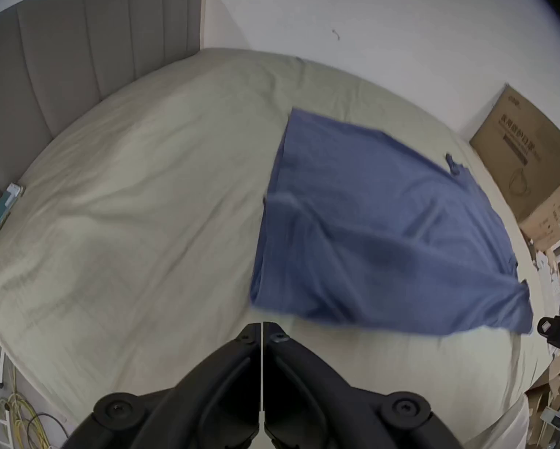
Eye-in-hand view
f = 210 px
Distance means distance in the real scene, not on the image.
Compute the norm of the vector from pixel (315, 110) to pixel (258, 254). The direct distance between pixel (315, 110) and pixel (258, 254) works out to 13.4 in.
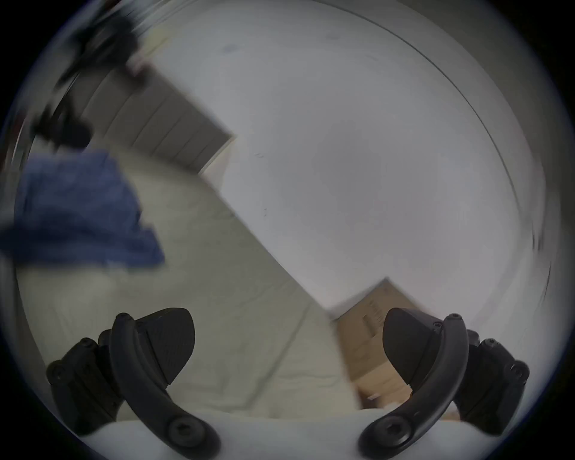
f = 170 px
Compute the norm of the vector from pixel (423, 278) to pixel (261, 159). The direct distance between pixel (423, 278) and pixel (261, 159) works out to 60.2 in.
